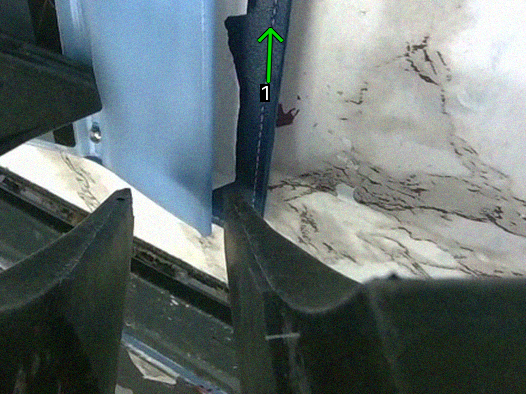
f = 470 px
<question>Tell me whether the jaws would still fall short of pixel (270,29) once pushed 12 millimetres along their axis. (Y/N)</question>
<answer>Y</answer>
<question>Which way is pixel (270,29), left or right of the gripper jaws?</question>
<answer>Right</answer>
